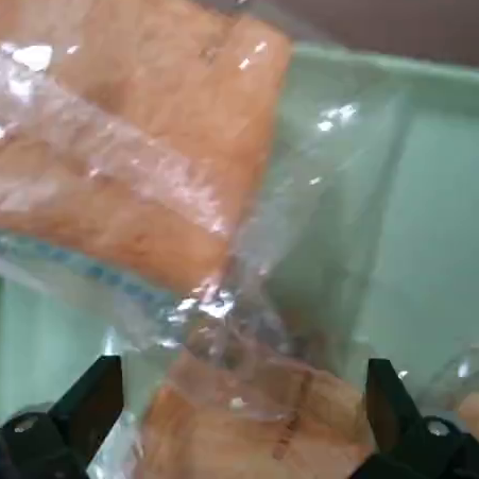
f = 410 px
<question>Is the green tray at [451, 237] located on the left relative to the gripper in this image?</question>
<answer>no</answer>
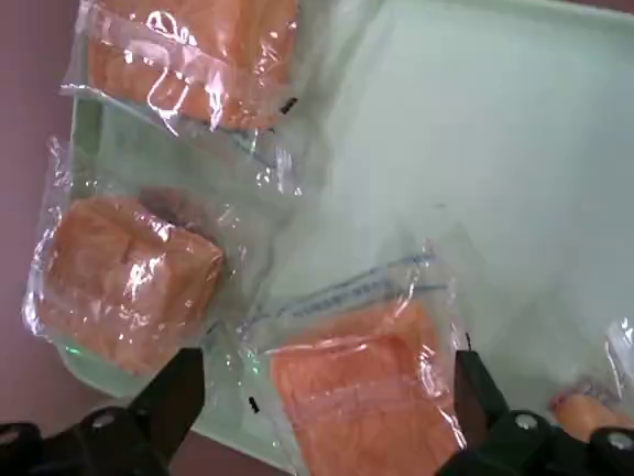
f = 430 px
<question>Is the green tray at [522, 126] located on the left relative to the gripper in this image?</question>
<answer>no</answer>
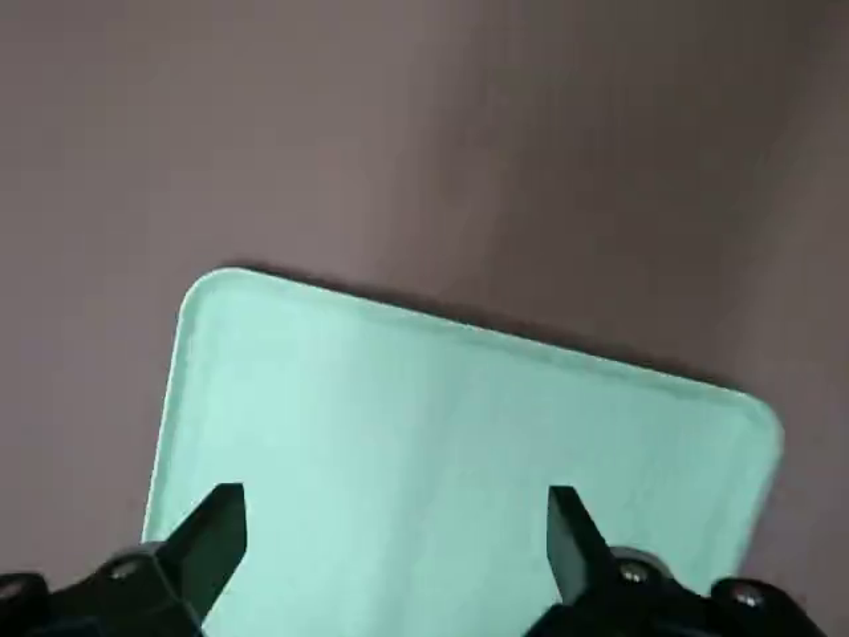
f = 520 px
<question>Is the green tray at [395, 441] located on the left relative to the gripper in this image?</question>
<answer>yes</answer>
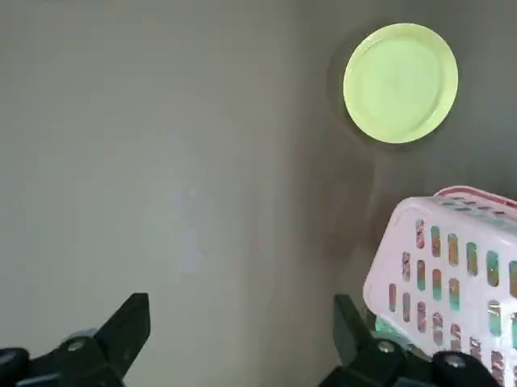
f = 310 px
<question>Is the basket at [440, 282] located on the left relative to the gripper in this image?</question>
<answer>no</answer>
